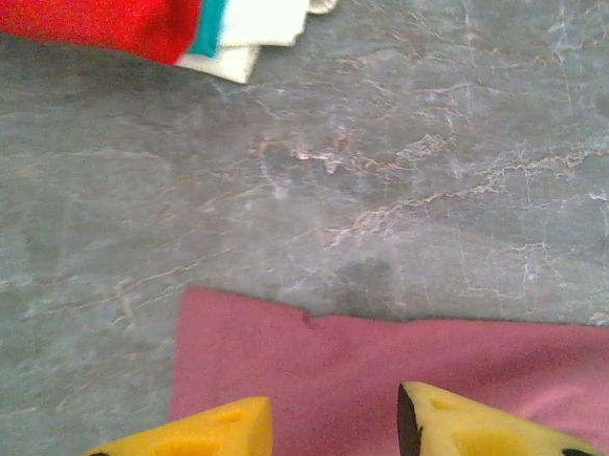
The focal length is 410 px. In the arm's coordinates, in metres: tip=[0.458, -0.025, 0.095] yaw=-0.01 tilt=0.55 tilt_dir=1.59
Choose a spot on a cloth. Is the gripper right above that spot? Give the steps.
Cloth: pixel (592, 383)
Spot straight below the gripper: (339, 353)
Offset right in the picture ≈ 0.103 m
Offset up in the picture ≈ -0.013 m
Picture right, in the arm's axes = (cos(yaw), sin(yaw)) = (cos(-0.01), sin(-0.01)) = (1.000, -0.010)
Picture up, in the arm's axes = (-sin(yaw), cos(yaw)) = (0.010, 1.000)
Move = offset right × picture right + offset up × picture up = 0.103 × (1.000, -0.010) + (-0.013) × (0.010, 1.000) = (0.103, -0.014) m
Target = tip + move = (0.458, -0.025) + (0.103, -0.014) = (0.561, -0.039) m
Distance to move = √(0.103² + (-0.014)²) = 0.104 m
Lined up (within 0.02 m)? 0.104 ≥ 0.02, so no
